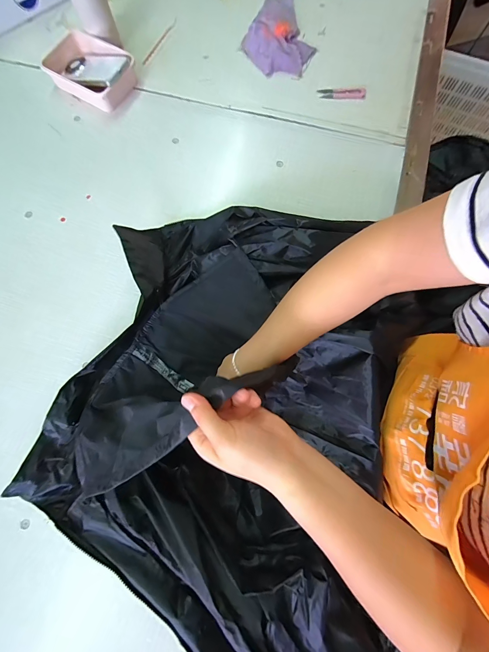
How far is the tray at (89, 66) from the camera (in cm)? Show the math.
Opposite edges: (52, 49), (132, 90)
True size: about 19.0 cm
Size in pixels = sqrt((132 - 52)^2 + (90 - 49)^2) = 90 px
Focal length: about 280 px
Distance = focal length * true size / size in pixels = 280 * 19.0 / 90 = 59.1 cm
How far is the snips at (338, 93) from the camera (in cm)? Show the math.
Opposite edges: (317, 94), (366, 93)
True size: about 10.4 cm
Size in pixels = sqrt((366 - 317)^2 + (94 - 93)^2) = 49 px
Distance = focal length * true size / size in pixels = 280 * 10.4 / 49 = 59.4 cm
